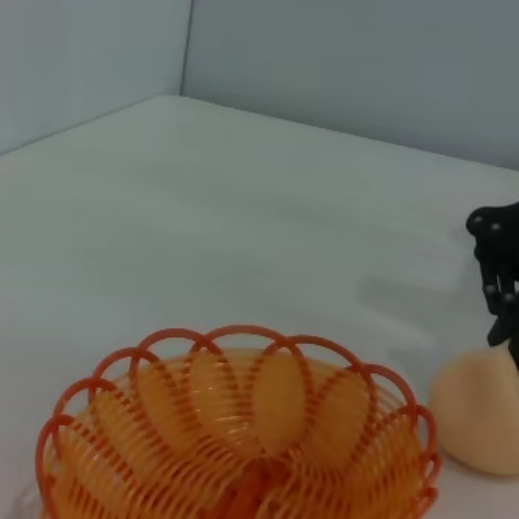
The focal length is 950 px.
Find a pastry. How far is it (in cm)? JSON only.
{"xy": [497, 413], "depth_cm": 42.7}
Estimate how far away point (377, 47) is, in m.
0.918
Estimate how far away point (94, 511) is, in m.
0.335
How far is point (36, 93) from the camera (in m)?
0.761
